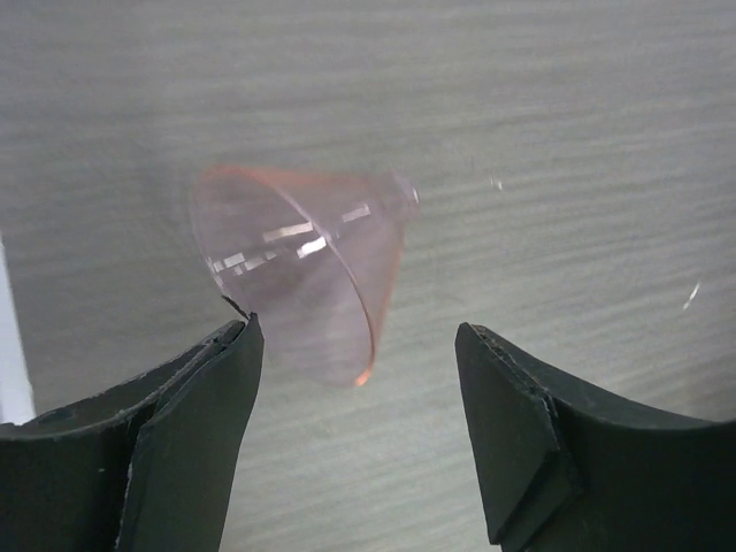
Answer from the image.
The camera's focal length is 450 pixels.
Less than 7 in from the camera: is that where point (204, 480) is? (yes/no)
Answer: Yes.
How far apart, point to point, are point (204, 480) and point (706, 147) (inches)?
Answer: 15.8
Is it the case that point (123, 18) lies farther from the camera than point (653, 168)? (yes/no)
Answer: No.
Checking: how far is point (123, 18) from point (653, 168) (inches)?
Answer: 13.9
Q: distance between point (520, 104) and point (87, 238) (inches)?
Answer: 10.7
